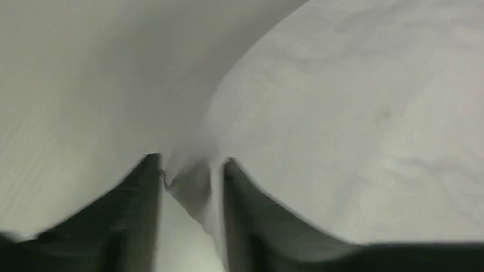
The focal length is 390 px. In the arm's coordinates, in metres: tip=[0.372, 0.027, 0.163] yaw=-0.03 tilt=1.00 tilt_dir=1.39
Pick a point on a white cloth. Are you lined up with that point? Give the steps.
White cloth: at (387, 113)
Where the gripper would land if it went straight down: (145, 164)
Offset right in the image: about 0.159 m
Offset up in the image: about 0.035 m
Image right, in the arm's axes = (cos(yaw), sin(yaw)) = (cos(-0.03), sin(-0.03)) = (1.000, -0.030)
Image up, in the arm's axes = (-sin(yaw), cos(yaw)) = (0.030, 1.000)
Move = offset right * image right + offset up * image up = 0.159 * (1.000, -0.030) + 0.035 * (0.030, 1.000) = (0.160, 0.030) m
Goal = tip + move = (0.372, 0.027) + (0.160, 0.030) = (0.532, 0.057) m
Distance to move = sqrt(0.160^2 + 0.030^2) = 0.163 m
Lined up (within 0.02 m)? 0.163 >= 0.02, so no
